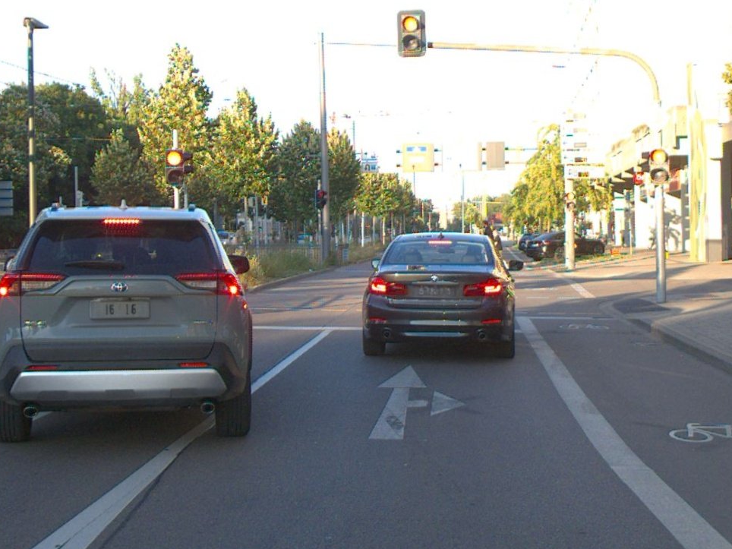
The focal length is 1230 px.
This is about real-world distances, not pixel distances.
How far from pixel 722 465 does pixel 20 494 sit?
4.41 metres

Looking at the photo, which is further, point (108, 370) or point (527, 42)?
point (527, 42)

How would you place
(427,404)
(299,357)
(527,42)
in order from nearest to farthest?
(427,404)
(299,357)
(527,42)

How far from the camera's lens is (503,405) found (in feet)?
35.3

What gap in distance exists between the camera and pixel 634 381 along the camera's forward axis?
12.3m

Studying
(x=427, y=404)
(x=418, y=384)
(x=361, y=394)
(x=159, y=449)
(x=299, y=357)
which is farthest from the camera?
(x=299, y=357)

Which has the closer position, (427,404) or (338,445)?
(338,445)

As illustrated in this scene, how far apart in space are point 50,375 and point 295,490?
6.26 feet

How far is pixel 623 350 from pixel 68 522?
10306 millimetres

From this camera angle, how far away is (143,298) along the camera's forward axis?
26.6 ft

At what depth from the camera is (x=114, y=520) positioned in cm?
715

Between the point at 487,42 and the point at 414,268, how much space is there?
12810 millimetres

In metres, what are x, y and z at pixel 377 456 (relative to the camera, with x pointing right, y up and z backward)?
(0.08, -1.16, -8.21)

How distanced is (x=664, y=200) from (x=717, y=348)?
58110 millimetres

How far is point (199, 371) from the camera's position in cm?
813

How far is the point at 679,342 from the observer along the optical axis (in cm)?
1661

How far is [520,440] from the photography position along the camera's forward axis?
355 inches

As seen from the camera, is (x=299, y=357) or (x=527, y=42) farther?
(x=527, y=42)

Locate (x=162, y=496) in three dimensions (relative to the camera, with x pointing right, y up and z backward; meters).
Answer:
(-1.22, -1.27, -7.42)

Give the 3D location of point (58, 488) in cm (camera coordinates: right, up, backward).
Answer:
(-182, -121, -734)

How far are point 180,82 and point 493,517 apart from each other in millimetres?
30578

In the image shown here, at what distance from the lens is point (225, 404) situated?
8.79 m

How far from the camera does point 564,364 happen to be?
13.7 m
